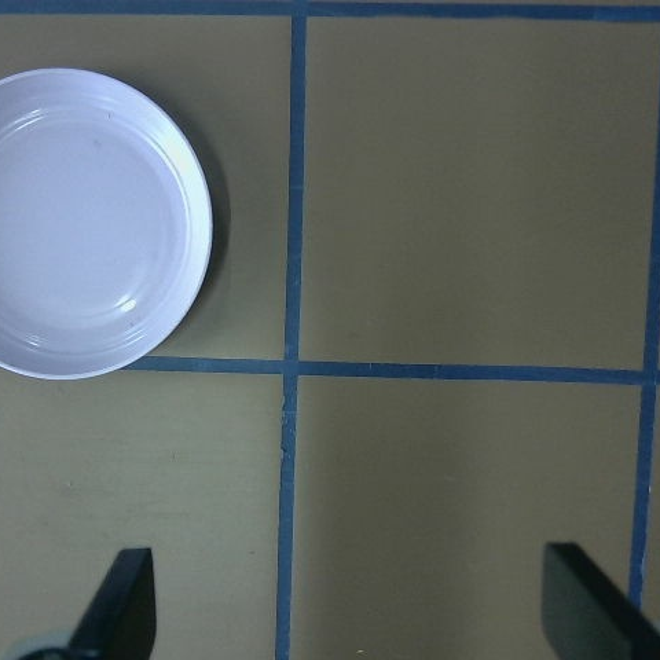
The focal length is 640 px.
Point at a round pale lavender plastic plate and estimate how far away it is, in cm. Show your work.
Position in the image: (59, 206)
Edge pixels: (59, 69), (59, 378)
Size in pixels = 378 - 69 = 309 px
True size: about 19.7 cm
Depth = focal length * true size / size in pixels = 640 * 19.7 / 309 = 40.8 cm
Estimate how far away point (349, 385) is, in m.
0.431
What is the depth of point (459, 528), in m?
0.434
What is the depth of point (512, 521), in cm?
43.2
